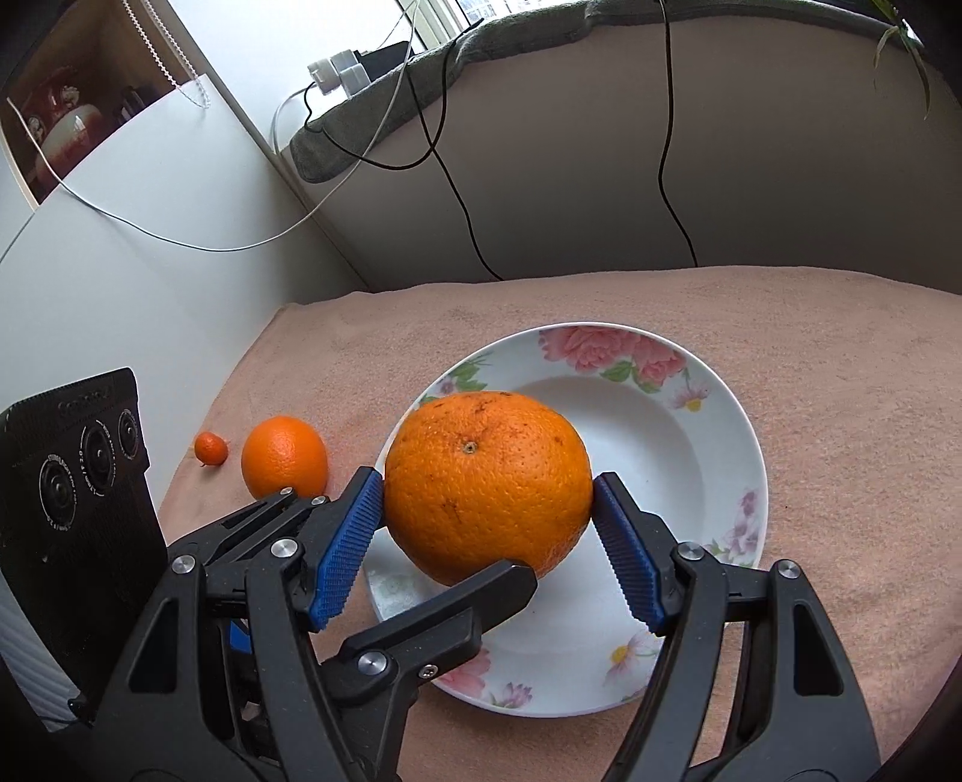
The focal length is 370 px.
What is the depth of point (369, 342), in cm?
31.0
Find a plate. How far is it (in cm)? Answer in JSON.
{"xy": [716, 421], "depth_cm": 12.8}
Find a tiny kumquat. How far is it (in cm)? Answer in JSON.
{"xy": [211, 449], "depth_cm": 30.9}
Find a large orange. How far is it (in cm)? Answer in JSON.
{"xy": [487, 488], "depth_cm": 9.8}
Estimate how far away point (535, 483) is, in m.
0.099
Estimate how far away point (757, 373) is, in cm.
15.4
